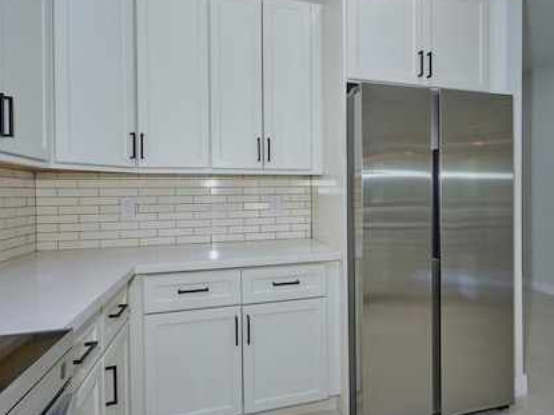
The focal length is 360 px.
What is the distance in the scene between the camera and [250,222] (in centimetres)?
251

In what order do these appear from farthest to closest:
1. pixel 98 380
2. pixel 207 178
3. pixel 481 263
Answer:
pixel 207 178, pixel 481 263, pixel 98 380

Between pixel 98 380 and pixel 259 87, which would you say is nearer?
pixel 98 380

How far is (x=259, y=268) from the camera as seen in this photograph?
191 centimetres

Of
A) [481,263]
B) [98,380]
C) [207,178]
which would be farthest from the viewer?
[207,178]

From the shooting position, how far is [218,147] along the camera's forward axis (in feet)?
7.12

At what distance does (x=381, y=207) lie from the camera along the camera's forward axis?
69.0 inches

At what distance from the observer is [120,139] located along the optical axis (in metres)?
2.01

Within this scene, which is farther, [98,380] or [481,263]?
[481,263]

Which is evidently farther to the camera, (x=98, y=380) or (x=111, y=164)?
(x=111, y=164)

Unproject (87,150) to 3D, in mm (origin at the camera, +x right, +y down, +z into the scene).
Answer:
(-911, -289, 1891)

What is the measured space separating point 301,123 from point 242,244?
85 cm

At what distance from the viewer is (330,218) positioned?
7.04 feet

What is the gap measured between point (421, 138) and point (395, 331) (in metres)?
0.98

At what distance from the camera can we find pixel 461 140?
1795mm

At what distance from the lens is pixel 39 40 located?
1.64 metres

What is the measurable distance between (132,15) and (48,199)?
116cm

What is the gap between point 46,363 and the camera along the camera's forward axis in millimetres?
936

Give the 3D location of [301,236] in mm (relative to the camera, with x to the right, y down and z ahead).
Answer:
(185, 200, 2583)

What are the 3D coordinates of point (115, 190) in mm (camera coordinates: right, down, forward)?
(-959, -115, 2342)

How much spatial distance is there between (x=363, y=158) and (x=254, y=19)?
1.13 meters

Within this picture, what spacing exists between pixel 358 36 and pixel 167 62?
1073 mm

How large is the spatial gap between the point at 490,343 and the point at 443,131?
1.19 meters
